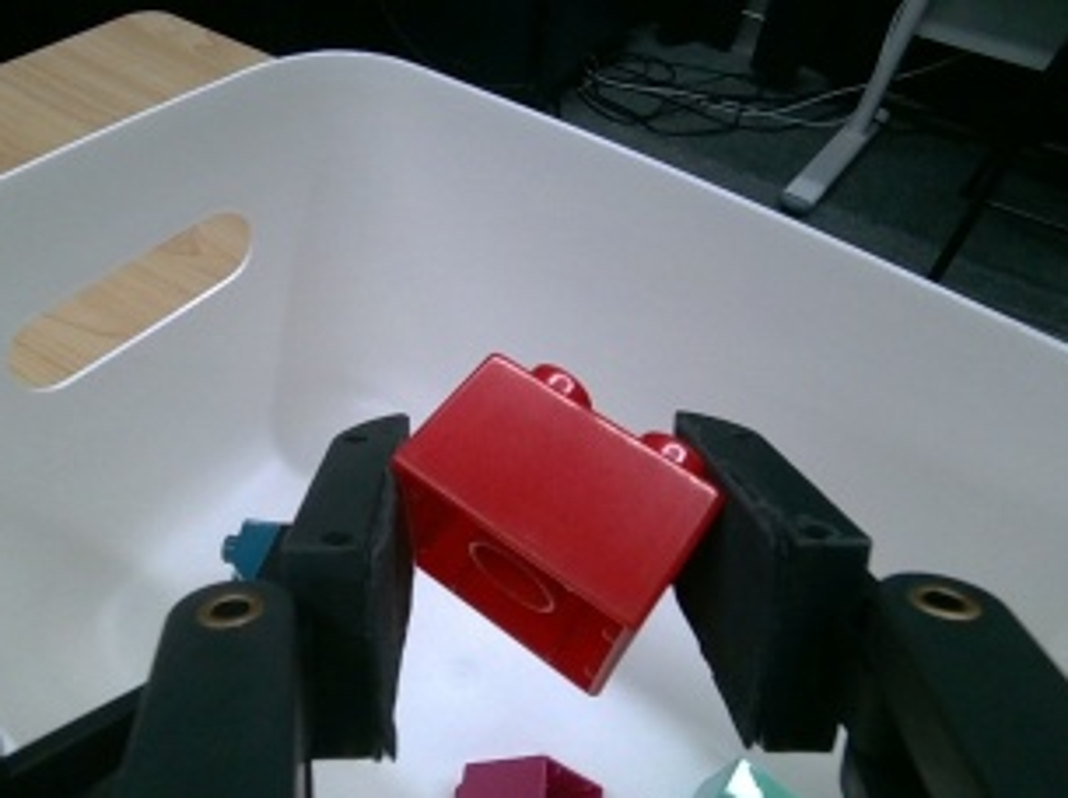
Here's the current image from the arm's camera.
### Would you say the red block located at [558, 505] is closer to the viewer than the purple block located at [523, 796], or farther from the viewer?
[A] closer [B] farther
A

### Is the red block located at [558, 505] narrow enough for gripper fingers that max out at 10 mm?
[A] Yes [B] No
B

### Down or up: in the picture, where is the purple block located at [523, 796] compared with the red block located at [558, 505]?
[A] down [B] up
A

